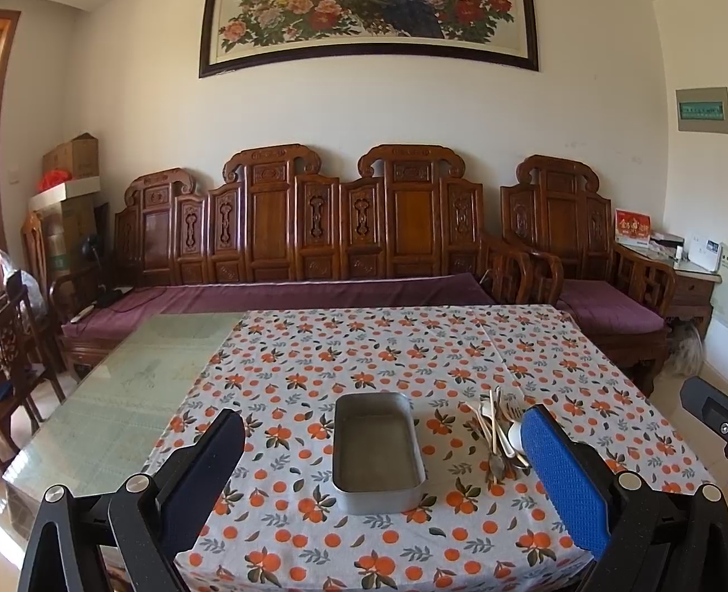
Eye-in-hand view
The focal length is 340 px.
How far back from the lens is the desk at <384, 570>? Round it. 0.3 m.
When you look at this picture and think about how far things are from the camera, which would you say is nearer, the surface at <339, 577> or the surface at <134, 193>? The surface at <339, 577>.
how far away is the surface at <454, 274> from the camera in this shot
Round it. 1.7 m.
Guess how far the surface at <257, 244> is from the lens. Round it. 1.7 m.
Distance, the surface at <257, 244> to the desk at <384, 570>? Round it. 1.6 m.
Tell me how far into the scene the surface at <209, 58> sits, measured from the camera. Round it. 1.4 m.
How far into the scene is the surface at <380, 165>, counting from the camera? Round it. 1.6 m.
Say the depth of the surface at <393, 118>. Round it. 1.5 m.
